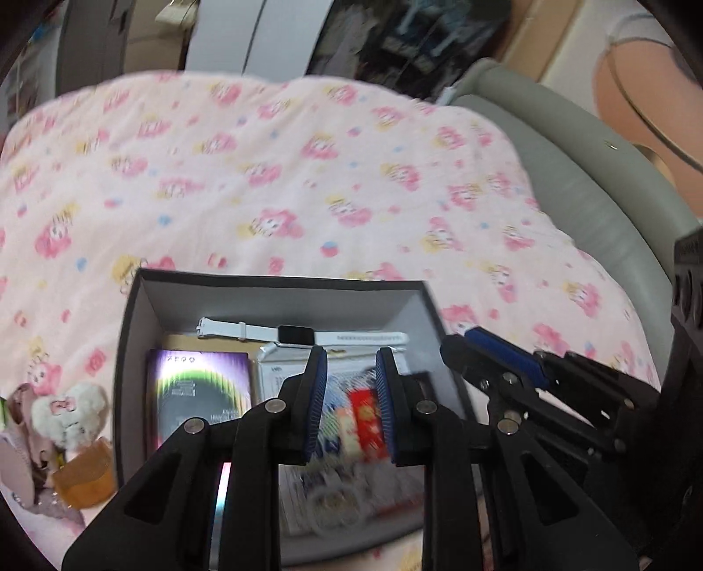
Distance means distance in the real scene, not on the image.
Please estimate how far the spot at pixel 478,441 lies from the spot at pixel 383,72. Approx. 2061mm.
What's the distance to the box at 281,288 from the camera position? Approx. 246mm.
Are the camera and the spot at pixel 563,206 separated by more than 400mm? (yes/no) Yes.
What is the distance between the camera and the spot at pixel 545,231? Approx. 560mm.
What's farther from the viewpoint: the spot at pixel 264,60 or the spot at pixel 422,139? The spot at pixel 264,60.
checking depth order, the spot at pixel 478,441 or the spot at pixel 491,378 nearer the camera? The spot at pixel 478,441.
